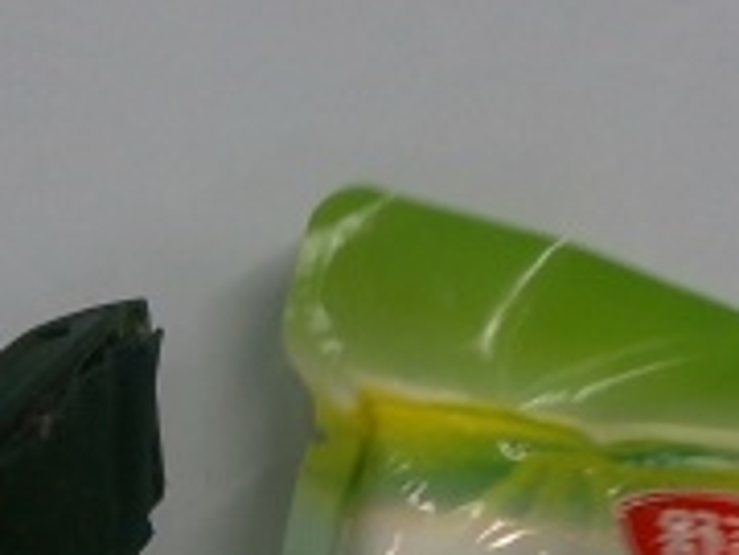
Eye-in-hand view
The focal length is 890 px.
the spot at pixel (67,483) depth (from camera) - 78 mm
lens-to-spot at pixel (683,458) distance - 138 mm
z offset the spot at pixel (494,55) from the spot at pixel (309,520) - 102 mm
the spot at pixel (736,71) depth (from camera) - 235 mm
